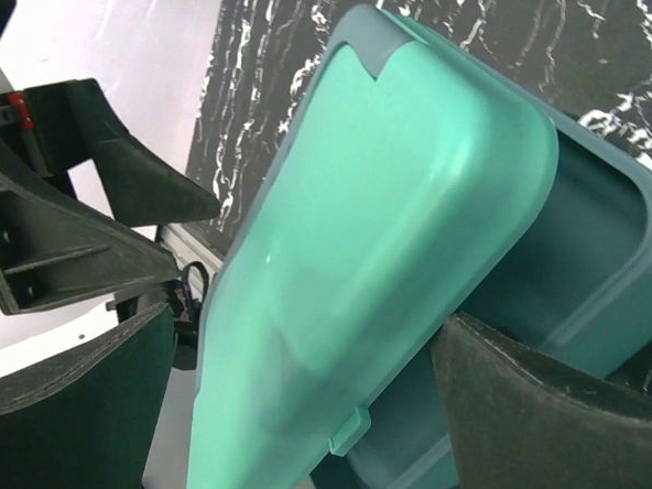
From where this photo was taken, how far away is the point at (305, 270)?
A. 0.25 meters B. 0.16 meters C. 0.11 meters D. 0.07 meters
Answer: B
Tell me which of the point at (344, 75) and the point at (354, 393) sits nearer to the lens.
A. the point at (354, 393) B. the point at (344, 75)
Answer: A
Say which is nearer to the lens: the point at (236, 313) or the point at (453, 24).
A. the point at (236, 313) B. the point at (453, 24)
Answer: A
